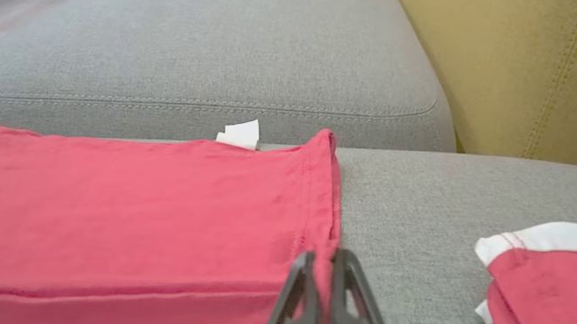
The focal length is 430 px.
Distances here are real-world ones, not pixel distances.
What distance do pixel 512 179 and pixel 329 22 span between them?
0.370 metres

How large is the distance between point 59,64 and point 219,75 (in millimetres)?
160

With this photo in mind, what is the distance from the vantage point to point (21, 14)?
1.884m

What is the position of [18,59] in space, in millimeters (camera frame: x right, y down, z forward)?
(-272, -102, 474)

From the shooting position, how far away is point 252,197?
0.222 m

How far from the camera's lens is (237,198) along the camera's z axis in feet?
0.729

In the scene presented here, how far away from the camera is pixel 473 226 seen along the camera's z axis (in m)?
0.214

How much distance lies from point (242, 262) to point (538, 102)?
0.356 m

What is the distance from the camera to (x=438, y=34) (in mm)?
671

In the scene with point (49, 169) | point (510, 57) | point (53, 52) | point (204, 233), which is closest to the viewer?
point (204, 233)

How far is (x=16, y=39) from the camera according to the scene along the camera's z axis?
51.2 centimetres

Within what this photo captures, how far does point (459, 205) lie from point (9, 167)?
9.66 inches

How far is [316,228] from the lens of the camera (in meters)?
0.193

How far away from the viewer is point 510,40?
0.438 meters

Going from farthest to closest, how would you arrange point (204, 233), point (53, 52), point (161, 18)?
point (161, 18)
point (53, 52)
point (204, 233)

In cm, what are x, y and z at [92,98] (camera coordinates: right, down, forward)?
(-18.4, -5.8, 43.7)

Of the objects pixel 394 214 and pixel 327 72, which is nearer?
pixel 394 214

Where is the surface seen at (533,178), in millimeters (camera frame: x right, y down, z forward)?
(163, 10, 278)

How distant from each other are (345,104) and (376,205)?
0.720 feet

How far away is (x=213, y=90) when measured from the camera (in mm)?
437

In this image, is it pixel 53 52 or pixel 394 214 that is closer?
pixel 394 214

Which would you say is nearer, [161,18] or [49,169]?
[49,169]

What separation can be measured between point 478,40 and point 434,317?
17.31 inches
